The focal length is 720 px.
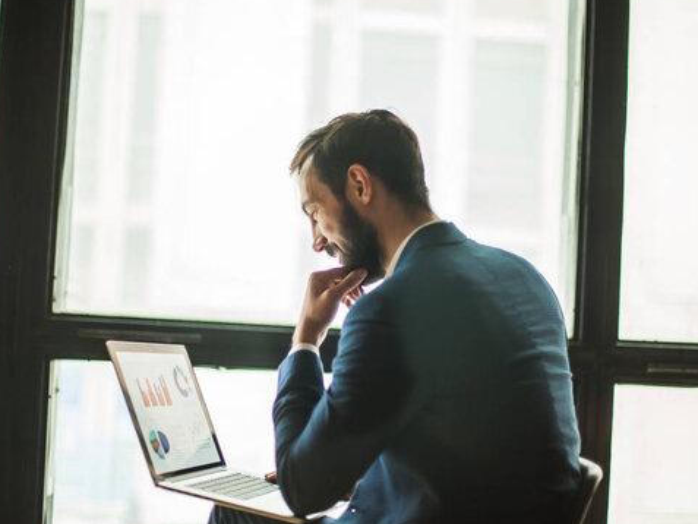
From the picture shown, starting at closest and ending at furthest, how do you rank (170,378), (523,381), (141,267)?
1. (523,381)
2. (170,378)
3. (141,267)

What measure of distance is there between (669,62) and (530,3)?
424mm

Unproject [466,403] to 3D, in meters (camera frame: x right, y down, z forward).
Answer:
(0.17, 0.20, 1.04)

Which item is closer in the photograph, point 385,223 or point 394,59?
point 385,223

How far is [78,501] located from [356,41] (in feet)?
4.75

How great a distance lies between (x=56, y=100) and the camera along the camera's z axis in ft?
6.15

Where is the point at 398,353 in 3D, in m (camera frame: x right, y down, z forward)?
(0.07, 0.14, 1.07)

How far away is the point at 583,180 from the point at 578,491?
1089 mm

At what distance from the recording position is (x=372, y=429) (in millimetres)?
1073

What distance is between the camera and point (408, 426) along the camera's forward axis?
1094 millimetres

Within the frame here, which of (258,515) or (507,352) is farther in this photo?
(258,515)

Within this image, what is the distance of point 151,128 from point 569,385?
1307 mm

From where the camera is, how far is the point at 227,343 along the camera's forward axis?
1.86 m

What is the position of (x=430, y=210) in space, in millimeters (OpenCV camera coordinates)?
(154, -97, 1357)

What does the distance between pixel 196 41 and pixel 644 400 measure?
1.56 metres

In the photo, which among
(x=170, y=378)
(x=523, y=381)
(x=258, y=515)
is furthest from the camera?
(x=170, y=378)

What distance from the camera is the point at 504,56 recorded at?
6.58ft

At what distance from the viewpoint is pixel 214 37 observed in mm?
1969

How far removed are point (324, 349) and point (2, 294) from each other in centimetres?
83

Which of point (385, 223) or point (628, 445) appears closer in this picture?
point (385, 223)

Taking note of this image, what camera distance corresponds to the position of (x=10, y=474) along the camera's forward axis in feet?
6.04

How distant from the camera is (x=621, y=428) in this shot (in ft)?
6.41

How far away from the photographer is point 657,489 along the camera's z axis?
1.99 metres
